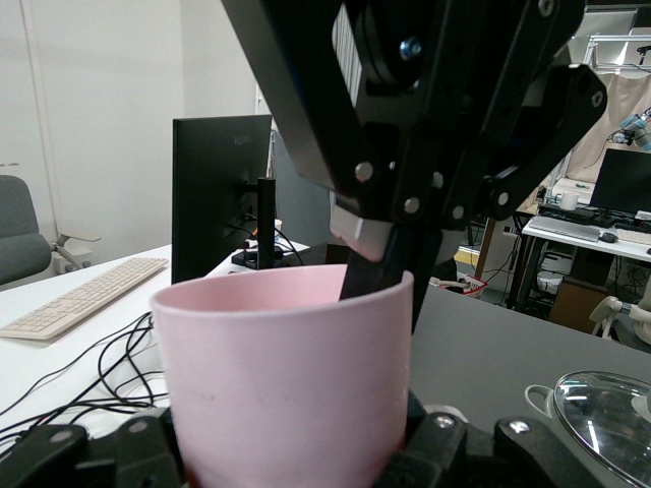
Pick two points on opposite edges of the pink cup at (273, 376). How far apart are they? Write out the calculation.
True span ≈ 5.8 cm
Edges: (166, 376), (408, 376)
Span in pixels = 408 - 166 = 242 px
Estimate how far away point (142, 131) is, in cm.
230.6
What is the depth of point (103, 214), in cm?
222.4
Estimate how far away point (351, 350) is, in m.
0.084
